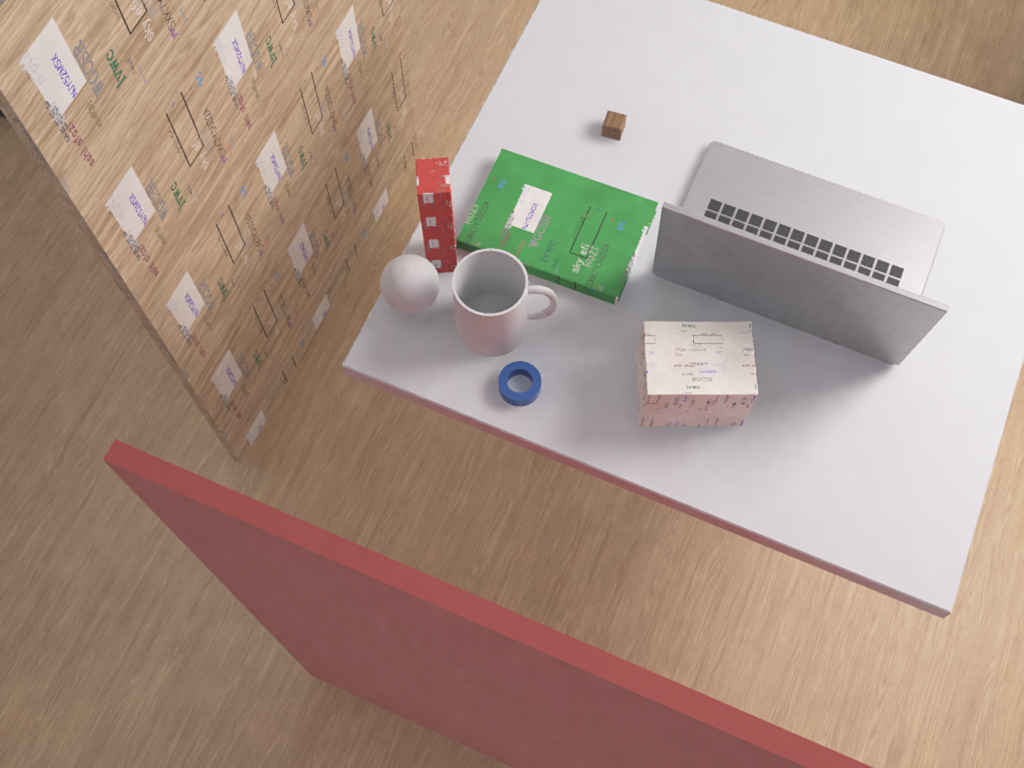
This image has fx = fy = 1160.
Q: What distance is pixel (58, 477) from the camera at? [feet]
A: about 6.9 ft
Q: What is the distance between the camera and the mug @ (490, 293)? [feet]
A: about 4.9 ft
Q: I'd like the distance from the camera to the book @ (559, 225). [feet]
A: about 4.9 ft
